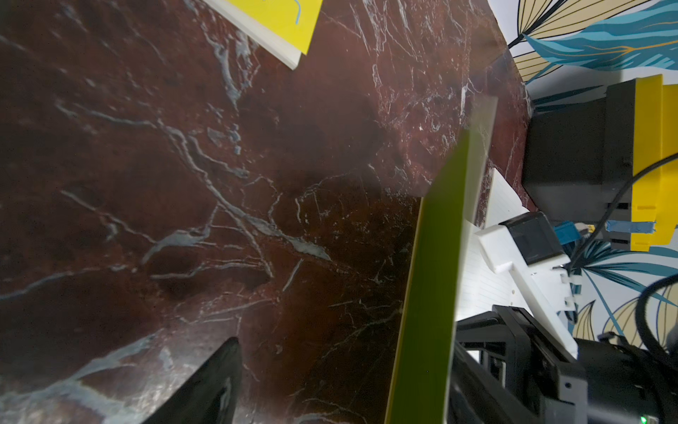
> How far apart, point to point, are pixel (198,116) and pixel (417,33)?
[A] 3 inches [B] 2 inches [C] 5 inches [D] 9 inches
D
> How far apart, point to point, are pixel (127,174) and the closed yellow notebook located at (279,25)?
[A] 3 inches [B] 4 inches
B
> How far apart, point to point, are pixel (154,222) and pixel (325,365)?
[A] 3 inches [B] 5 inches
B
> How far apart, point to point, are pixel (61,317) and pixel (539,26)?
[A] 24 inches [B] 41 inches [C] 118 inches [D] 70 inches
A
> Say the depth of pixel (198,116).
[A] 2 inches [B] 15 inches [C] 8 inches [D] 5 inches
D
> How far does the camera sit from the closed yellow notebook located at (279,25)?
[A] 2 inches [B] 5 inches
B
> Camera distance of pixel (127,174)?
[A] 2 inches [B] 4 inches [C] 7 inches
B
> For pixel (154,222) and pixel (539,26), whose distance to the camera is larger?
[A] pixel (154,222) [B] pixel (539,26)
B
